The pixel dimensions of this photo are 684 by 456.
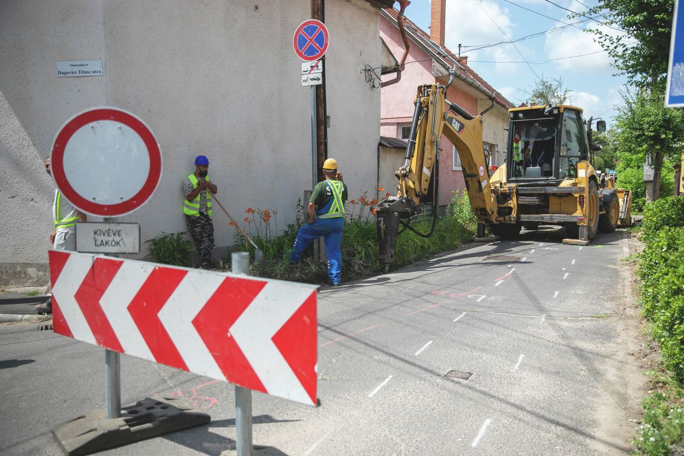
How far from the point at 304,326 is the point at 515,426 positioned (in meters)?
2.10

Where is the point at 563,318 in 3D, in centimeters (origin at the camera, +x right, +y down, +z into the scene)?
(265, 108, 676)

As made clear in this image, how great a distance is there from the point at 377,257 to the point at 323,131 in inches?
96.4

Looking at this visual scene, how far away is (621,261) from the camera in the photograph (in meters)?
10.9

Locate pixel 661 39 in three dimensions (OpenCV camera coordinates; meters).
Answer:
(6.15, -3.62, 10.88)

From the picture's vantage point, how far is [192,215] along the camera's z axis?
29.7 ft

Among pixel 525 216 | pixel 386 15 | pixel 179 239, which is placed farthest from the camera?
pixel 386 15

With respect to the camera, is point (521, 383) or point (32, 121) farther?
point (32, 121)

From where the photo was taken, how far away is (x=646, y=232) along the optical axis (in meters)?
9.03

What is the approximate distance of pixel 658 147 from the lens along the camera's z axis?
18109 millimetres

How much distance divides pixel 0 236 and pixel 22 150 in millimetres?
1310

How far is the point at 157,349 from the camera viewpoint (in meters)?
3.34

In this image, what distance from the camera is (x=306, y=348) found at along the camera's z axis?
2666 mm

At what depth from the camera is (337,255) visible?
904cm

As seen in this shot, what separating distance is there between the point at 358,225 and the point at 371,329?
502 cm

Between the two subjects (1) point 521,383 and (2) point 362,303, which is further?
(2) point 362,303

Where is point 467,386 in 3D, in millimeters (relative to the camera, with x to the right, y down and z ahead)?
(1026, 1298, 4641)

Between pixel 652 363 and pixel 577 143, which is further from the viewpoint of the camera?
pixel 577 143

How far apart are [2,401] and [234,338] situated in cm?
257

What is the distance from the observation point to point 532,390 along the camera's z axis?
180 inches

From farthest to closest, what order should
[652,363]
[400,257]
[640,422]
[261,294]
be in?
[400,257] > [652,363] > [640,422] > [261,294]

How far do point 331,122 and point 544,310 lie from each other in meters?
7.07

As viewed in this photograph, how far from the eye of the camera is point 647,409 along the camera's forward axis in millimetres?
4047
